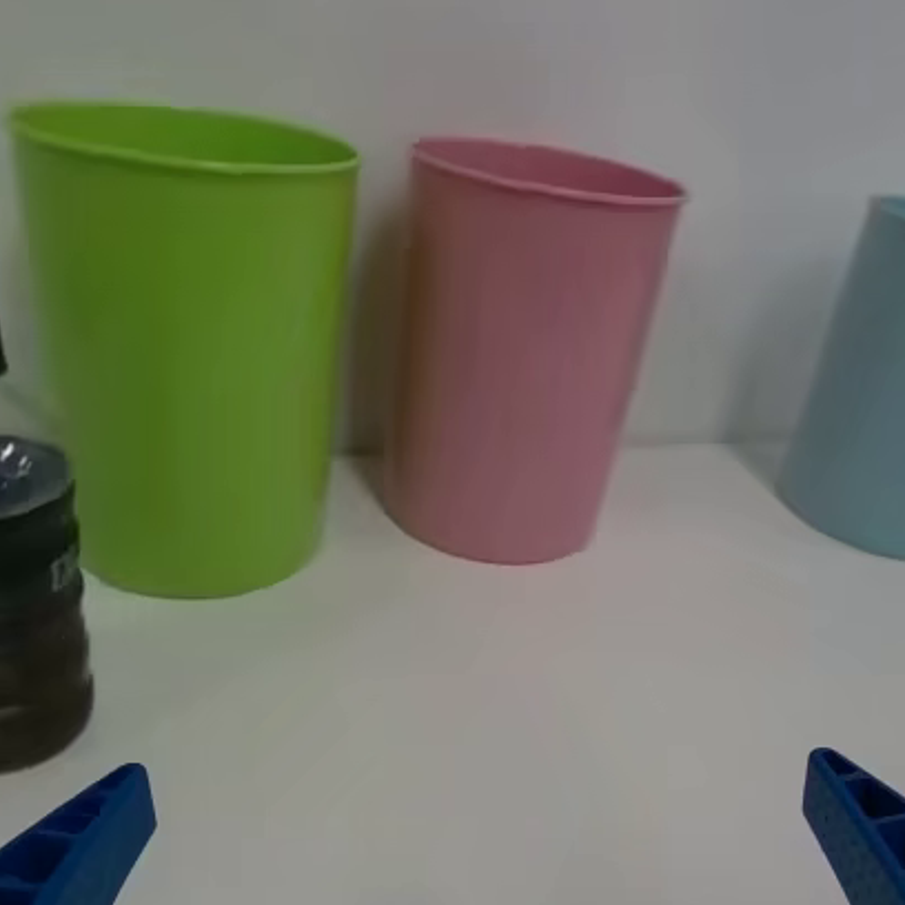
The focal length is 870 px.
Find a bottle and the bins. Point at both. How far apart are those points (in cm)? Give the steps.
Bottle: pixel (7, 555), depth ≈ 29.9 cm
Bins: pixel (531, 351), depth ≈ 47.6 cm
Difference in the image plane ≈ 21.8 cm
Depth difference = 47.6 − 29.9 = 17.7 cm
Total distance = √(difference in the image plane² + depth difference²) = √(21.8² + 17.7²) = 28.1 cm
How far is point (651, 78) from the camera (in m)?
0.565
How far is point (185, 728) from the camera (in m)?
0.380
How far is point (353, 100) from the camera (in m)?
0.513
